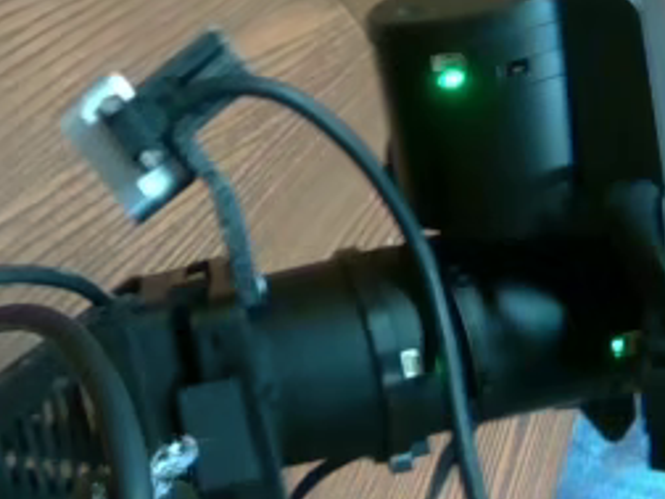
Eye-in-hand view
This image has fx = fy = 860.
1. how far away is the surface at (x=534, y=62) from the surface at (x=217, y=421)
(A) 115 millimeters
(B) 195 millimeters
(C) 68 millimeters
(A)
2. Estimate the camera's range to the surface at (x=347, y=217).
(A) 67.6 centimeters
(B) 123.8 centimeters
(A)
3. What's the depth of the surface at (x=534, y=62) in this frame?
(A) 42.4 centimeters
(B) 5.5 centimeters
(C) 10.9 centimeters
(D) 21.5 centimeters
(D)
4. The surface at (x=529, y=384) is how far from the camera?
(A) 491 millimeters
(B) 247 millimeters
(B)
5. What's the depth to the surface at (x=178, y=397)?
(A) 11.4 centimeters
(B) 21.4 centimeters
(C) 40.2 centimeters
(B)
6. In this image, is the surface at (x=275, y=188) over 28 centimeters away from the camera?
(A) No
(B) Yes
(B)
